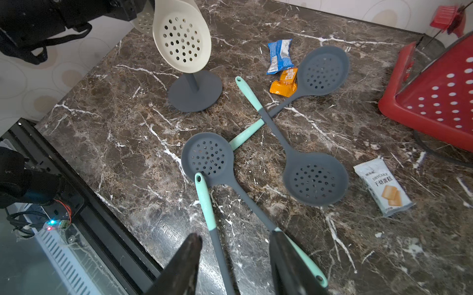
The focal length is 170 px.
- gripper-frame in-plane gripper move to the blue snack packet at column 281, row 63: 104 mm to the right, 78 mm up
- axial distance tip to the blue snack packet at column 281, row 63: 366 mm
